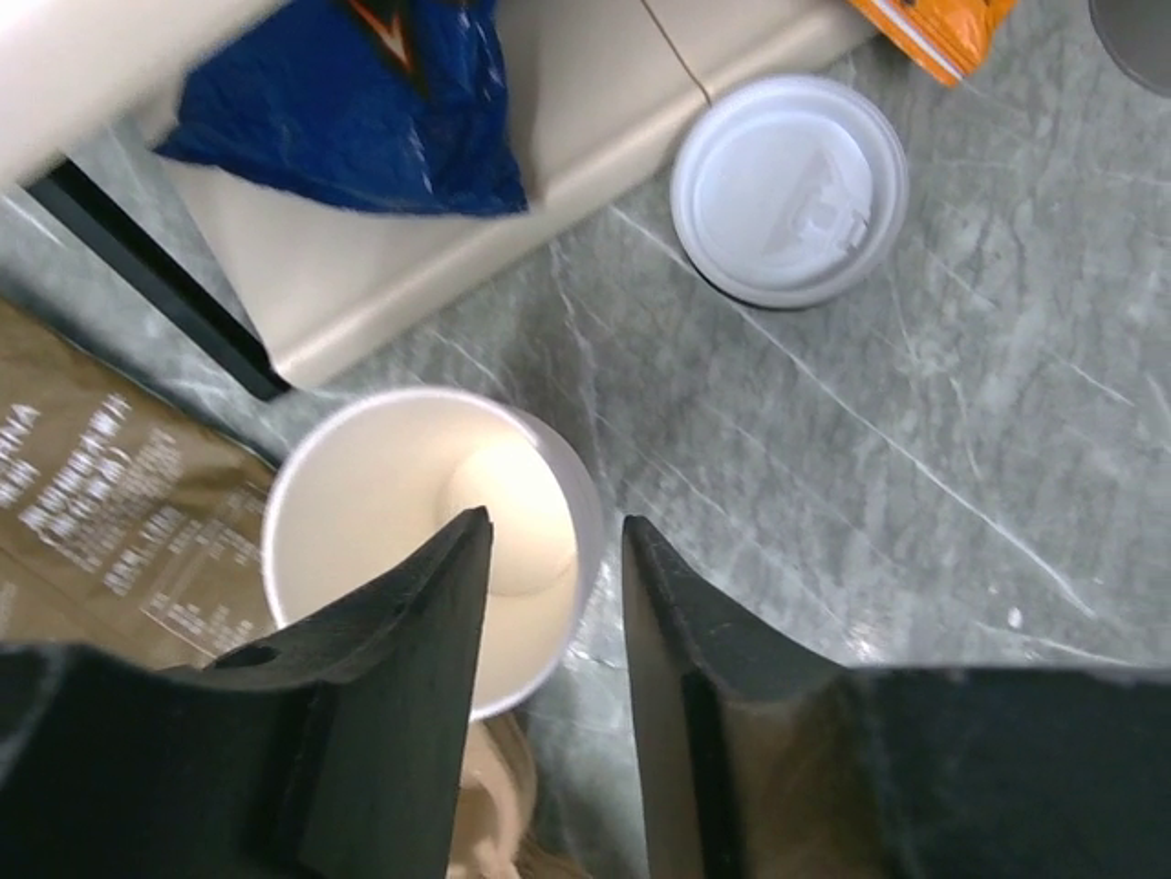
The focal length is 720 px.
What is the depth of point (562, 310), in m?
0.342
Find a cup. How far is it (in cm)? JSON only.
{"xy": [332, 511], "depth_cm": 21.9}
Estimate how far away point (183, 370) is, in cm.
36.7
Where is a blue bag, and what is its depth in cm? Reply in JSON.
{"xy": [359, 105], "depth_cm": 27.8}
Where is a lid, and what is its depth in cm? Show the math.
Location: (791, 173)
Edges: (672, 192), (906, 192)
Apparent span = 906 − 672 = 234 px
True span ≈ 9.3 cm
Distance from the camera = focal length × true span / apparent span = 720 × 9.3 / 234 = 28.6 cm
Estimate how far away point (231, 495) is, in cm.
33.9
